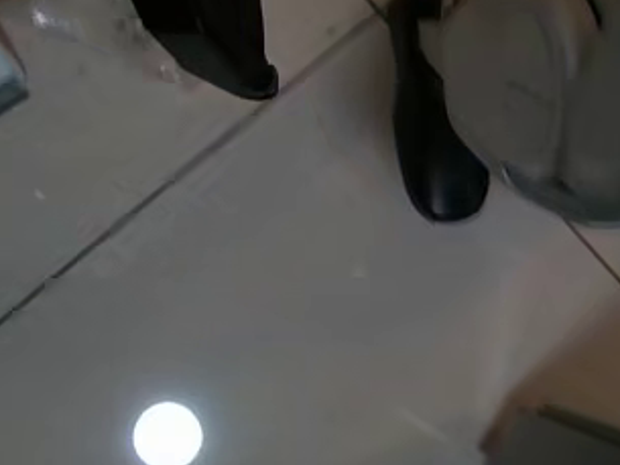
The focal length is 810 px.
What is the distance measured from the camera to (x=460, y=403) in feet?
2.006

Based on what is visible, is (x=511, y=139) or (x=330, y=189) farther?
(x=330, y=189)

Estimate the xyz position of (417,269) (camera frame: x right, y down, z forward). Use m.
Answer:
(0.083, 0.028, 0.623)

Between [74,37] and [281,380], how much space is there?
0.283 metres

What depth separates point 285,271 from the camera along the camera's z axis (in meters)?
0.617

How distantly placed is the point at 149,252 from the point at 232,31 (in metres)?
0.526

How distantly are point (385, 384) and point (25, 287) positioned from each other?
0.264m

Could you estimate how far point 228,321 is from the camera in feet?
2.006

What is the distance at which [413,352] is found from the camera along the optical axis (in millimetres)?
615

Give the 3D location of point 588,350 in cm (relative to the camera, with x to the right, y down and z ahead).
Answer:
(22.2, 9.5, 62.7)

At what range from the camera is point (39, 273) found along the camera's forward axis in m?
0.601

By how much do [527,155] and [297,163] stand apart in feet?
0.928

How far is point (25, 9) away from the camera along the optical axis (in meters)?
0.566

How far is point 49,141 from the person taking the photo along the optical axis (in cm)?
59.8

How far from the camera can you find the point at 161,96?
0.613 metres

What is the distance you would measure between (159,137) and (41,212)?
96 millimetres

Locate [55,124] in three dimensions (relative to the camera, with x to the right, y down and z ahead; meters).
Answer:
(-0.177, -0.077, 0.598)

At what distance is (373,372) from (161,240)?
0.183 metres

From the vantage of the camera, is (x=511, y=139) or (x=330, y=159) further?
(x=330, y=159)

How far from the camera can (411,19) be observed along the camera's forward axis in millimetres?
592

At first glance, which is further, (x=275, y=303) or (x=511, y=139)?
(x=275, y=303)
